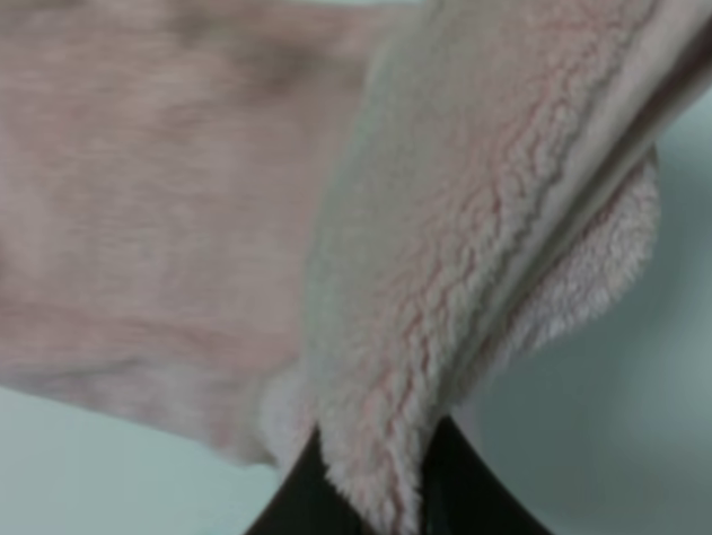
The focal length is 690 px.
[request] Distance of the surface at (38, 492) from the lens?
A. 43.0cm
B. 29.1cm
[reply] B.
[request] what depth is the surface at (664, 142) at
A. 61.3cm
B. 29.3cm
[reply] B.
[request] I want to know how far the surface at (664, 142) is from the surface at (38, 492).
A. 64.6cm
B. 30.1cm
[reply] B.
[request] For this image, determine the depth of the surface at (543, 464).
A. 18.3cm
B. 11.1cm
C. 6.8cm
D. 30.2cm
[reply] D.
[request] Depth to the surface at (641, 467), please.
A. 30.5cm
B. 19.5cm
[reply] A.
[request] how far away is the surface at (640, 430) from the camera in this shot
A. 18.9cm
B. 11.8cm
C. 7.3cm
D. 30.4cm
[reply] D.
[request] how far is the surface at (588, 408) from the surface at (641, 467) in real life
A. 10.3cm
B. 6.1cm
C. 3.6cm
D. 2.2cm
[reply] C.
